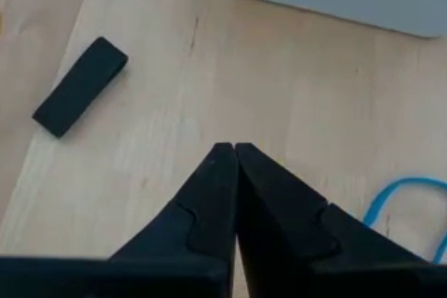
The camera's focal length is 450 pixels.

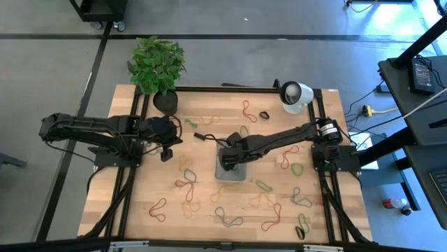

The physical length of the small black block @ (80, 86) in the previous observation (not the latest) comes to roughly sixty millimetres.
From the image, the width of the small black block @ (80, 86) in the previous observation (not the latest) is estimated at twenty-one millimetres.
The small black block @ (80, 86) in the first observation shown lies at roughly two hundred fifty-one millimetres from the camera.
